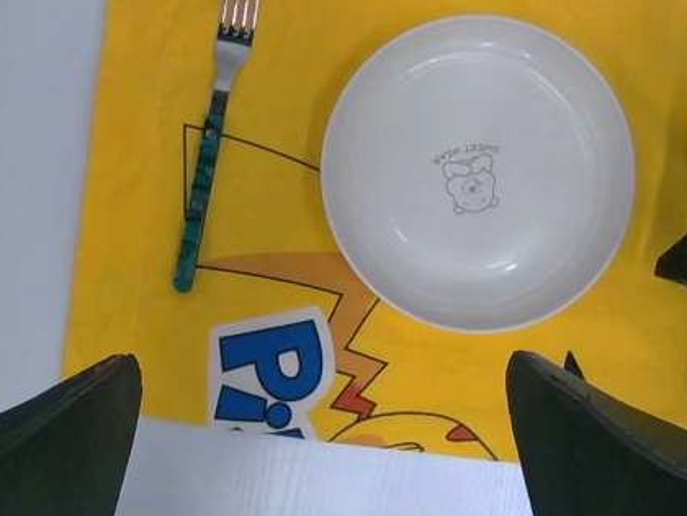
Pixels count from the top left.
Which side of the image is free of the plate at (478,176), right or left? left
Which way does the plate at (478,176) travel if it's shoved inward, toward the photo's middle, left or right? left
